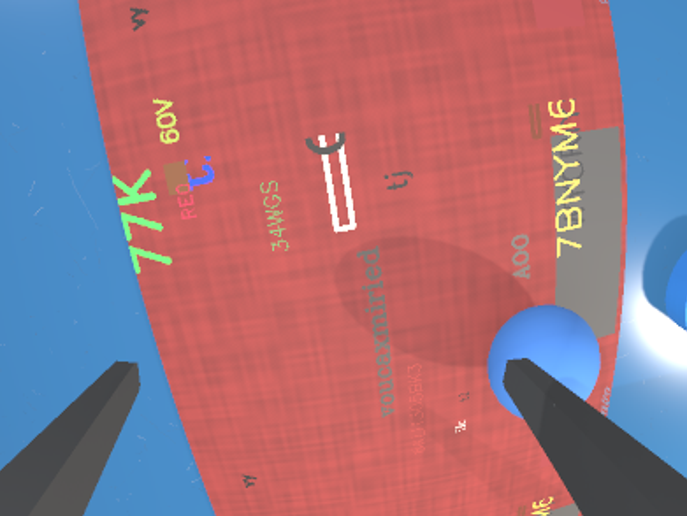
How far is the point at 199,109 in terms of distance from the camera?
0.201 m

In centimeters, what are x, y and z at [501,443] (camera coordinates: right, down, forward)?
(9.8, 11.3, 27.6)

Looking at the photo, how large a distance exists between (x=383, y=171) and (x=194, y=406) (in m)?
0.159

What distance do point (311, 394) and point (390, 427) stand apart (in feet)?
0.165

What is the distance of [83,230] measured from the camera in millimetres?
216

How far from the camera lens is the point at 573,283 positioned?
0.244 metres

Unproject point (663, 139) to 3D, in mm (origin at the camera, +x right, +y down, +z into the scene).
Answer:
(178, -58, 225)

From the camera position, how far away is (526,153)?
0.220 m

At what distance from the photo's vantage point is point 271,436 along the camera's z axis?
26.0 centimetres

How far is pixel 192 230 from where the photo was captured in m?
0.219

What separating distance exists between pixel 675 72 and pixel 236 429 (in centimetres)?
31.2

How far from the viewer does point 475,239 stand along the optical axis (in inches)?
9.10

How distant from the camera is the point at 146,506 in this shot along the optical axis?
0.914 feet

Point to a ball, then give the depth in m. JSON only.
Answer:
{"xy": [549, 348], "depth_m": 0.200}
